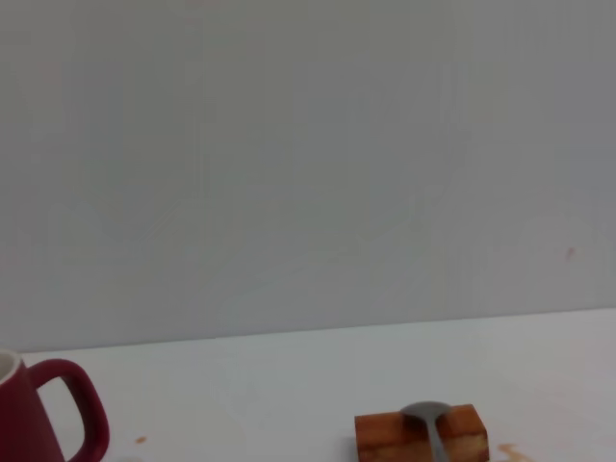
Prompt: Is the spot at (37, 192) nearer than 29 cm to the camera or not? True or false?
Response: false

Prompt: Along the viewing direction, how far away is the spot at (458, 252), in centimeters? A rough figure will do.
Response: 45 cm

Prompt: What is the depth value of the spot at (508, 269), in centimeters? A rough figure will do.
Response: 45 cm

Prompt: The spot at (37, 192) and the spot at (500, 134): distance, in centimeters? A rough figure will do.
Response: 35 cm

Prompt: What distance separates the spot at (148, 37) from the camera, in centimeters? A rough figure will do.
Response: 41 cm

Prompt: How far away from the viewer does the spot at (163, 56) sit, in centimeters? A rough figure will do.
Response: 42 cm

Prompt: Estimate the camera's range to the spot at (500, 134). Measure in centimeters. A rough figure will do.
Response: 42 cm

